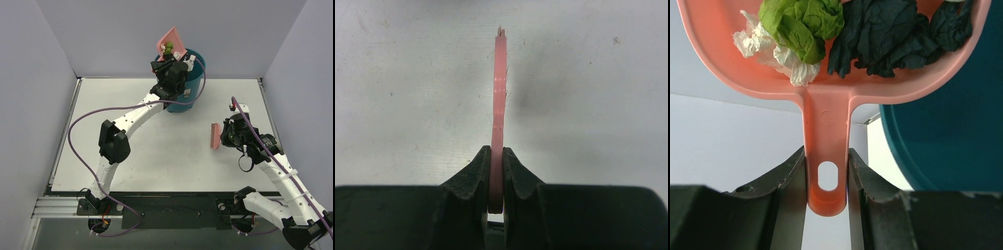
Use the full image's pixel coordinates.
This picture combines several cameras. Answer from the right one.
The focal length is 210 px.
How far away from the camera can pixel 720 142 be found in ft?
1.936

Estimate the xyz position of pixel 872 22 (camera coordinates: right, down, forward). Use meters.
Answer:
(0.018, -0.051, 0.099)

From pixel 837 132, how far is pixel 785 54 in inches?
1.96

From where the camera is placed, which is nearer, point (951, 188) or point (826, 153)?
point (826, 153)

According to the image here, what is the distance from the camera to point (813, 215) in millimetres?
631

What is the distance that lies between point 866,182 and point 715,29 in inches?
4.36

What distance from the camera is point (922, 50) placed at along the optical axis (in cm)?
10.5

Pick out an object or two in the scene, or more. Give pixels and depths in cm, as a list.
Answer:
- paper scraps (806, 23): 9.9 cm

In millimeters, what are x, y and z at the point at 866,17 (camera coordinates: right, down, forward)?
(15, -53, 99)

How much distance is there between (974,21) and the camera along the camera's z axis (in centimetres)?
9.2

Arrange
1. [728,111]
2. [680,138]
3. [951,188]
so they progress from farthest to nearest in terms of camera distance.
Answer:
[728,111] > [680,138] > [951,188]

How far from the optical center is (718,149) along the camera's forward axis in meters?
0.583

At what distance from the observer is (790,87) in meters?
0.112

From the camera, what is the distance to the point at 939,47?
104 mm

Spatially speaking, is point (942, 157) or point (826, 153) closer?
point (826, 153)

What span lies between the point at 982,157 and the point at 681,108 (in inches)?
27.40

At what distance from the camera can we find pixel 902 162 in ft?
0.489

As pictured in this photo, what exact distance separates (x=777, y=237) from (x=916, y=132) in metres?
0.135
